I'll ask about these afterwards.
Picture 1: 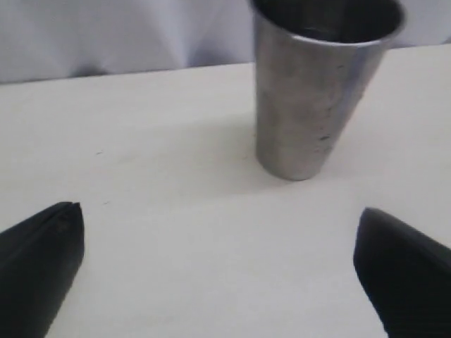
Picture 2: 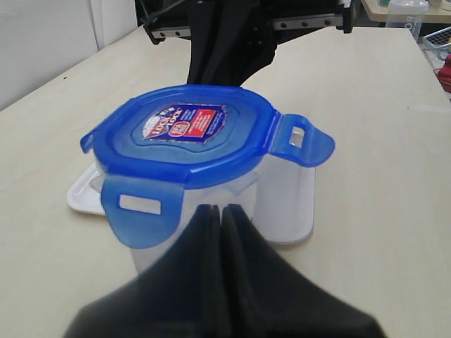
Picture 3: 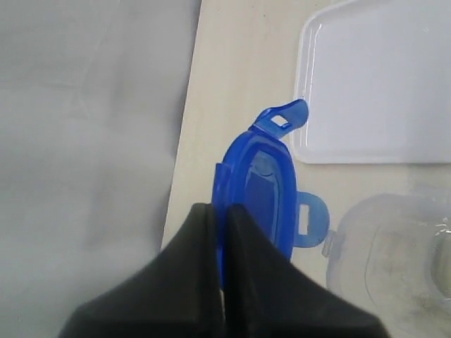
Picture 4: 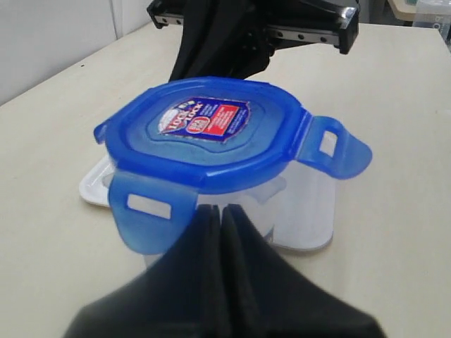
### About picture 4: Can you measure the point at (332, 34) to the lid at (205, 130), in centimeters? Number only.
11.5

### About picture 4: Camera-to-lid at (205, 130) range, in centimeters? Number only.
15.1

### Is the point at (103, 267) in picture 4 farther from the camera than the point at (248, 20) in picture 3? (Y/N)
N

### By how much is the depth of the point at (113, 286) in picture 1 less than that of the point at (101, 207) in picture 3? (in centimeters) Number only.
26.9

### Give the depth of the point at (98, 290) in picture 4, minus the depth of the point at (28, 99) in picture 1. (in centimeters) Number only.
-7.3

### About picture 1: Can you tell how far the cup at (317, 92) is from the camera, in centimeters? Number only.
20.5

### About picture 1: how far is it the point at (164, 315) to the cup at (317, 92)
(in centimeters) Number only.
17.3

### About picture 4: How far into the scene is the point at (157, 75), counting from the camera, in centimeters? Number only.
62.0

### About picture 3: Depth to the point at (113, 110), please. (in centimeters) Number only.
52.0

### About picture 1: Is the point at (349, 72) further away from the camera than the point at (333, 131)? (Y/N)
N

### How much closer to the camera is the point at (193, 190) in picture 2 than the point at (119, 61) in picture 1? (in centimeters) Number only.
22.3

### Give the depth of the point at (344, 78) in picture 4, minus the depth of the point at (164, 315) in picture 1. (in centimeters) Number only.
36.7

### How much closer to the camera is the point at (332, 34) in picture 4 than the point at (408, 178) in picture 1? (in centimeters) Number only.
8.5

